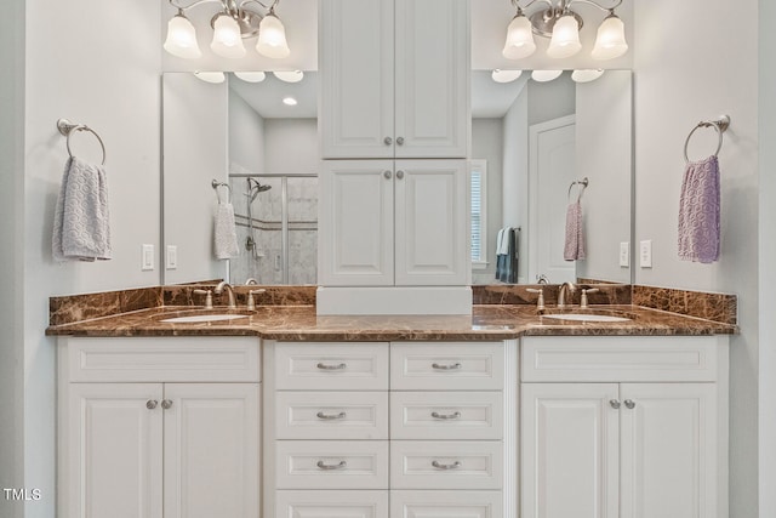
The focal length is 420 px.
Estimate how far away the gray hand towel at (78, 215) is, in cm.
141.5
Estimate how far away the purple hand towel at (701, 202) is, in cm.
142.8
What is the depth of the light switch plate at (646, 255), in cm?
195.0
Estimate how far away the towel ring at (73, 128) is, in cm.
148.0
